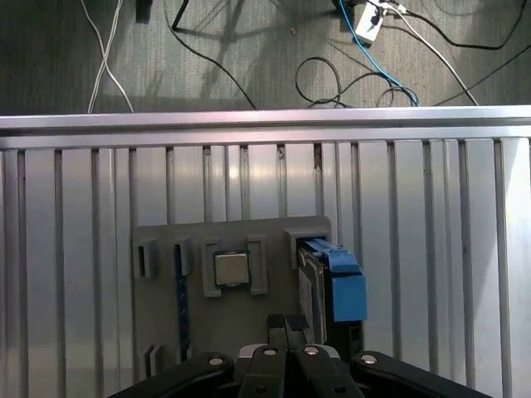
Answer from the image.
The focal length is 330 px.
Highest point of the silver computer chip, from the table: 2.2 cm
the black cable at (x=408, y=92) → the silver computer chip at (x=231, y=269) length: 116.6 cm
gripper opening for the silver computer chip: 3.3 cm
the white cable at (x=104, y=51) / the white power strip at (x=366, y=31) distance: 96.6 cm
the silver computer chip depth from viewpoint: 33.1 cm
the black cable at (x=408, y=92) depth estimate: 122.5 cm
